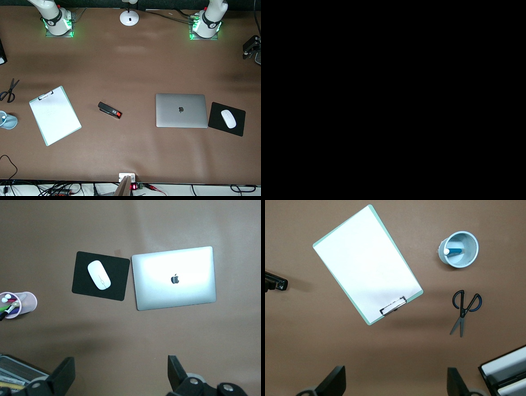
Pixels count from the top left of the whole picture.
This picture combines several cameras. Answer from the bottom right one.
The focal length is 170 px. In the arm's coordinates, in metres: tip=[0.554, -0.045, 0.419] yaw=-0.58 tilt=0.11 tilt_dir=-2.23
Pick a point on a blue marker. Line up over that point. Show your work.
Blue marker: at (455, 251)
Where the gripper would land: (406, 298)
Error right in the picture ≈ 0.139 m
Error up in the picture ≈ 0.140 m
Picture right, in the arm's axes = (cos(yaw), sin(yaw)) = (cos(-0.58), sin(-0.58)) = (0.836, -0.548)
Picture up, in the arm's axes = (-sin(yaw), cos(yaw)) = (0.548, 0.836)
Move = error right * picture right + error up * picture up = 0.139 * (0.836, -0.548) + 0.140 * (0.548, 0.836) = (0.193, 0.041) m
New position = tip + move = (0.554, -0.045) + (0.193, 0.041) = (0.747, -0.004) m
Distance to move = sqrt(0.193^2 + 0.041^2) = 0.197 m
Lined up already (within 0.02 m)? 0.197 >= 0.02, so no
